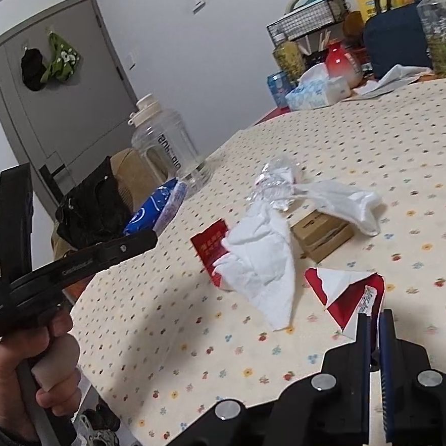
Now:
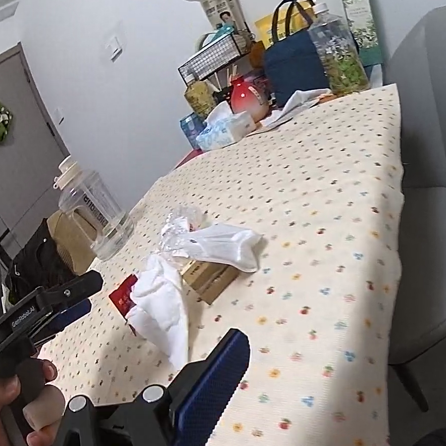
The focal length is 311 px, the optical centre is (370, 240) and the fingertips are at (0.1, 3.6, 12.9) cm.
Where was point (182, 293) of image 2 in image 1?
[291, 246]
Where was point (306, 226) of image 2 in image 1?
[432, 197]
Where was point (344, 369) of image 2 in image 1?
out of view
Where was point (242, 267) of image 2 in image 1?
[364, 228]
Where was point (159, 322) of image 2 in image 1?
[258, 274]
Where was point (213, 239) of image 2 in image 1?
[333, 195]
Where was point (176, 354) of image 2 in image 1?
[275, 312]
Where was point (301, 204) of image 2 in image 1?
[421, 175]
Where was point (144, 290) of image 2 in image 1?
[243, 237]
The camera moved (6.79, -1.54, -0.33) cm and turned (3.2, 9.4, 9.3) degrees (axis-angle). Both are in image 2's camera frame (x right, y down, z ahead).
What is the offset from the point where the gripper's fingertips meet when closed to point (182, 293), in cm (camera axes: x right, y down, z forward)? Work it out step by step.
Same point in image 1: (291, 246)
Lens distortion: too large to triangulate
Depth ≈ 24.5 cm
Right of the camera ≈ -17.2 cm
Down from the camera ≈ 4.9 cm
From the fingertips = (right, down, depth) - fingertips = (-17.2, 4.9, 24.5) - (0.1, 3.6, 12.9) = (-17.3, 1.3, 11.6) cm
Would closing now pinch that exact spot? no
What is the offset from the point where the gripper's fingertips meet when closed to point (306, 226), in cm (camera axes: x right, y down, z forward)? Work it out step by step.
Same point in image 1: (432, 197)
Lens distortion: small
Without the rotation = (432, 197) rotated by (-3.2, -9.4, -9.3) degrees = (374, 210)
Parallax in x = 374 - 306 = 68 px
Pixels from centre = 374 - 370 = 4 px
Depth = (focal length * move right - pixels from centre * move ahead) / parallax = (311 * 6.79 - 4 * (-0.33)) / 68 = (2111.69 - (-1.32)) / 68 = 2113.01 / 68 = 31.1 cm
Right of the camera = (x - centre x) * depth / focal length = (306 - 370) * 31.1 / 311 = -6.4 cm
Down from the camera = (y - centre y) * depth / focal length = (226 - 240) * 31.1 / 311 = -1.4 cm
From the fingertips = (right, down, depth) - fingertips = (-6.4, -1.4, 31.1) - (0.1, 3.6, 12.9) = (-6.5, -5.0, 18.2) cm
Would closing now pinch that exact spot? no
